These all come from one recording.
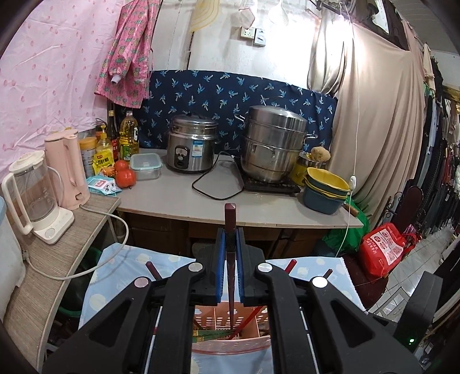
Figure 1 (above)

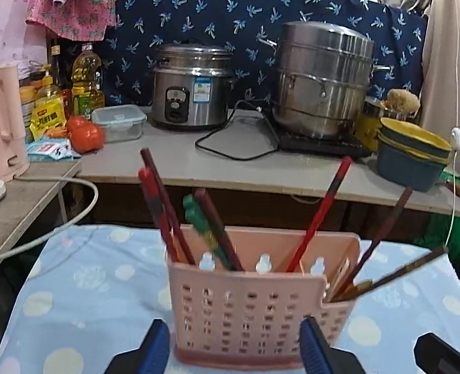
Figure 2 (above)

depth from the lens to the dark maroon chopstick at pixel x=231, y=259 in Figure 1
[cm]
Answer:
11.7 cm
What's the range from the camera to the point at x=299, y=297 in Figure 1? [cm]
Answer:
6.5 cm
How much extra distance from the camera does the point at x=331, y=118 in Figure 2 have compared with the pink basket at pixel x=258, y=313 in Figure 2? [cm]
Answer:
55.3 cm
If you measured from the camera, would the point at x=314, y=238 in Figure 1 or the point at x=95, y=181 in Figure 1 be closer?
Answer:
the point at x=95, y=181 in Figure 1
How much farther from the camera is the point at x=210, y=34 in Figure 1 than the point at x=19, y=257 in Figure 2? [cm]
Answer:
23.6 cm
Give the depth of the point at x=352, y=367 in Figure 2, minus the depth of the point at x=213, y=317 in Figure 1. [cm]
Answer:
-16.0 cm
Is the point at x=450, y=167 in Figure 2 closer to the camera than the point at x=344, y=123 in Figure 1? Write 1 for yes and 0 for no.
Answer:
0
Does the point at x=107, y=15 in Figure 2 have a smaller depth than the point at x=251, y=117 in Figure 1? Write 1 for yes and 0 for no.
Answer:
0
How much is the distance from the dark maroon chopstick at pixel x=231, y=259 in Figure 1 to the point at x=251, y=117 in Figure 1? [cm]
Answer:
69.5 cm
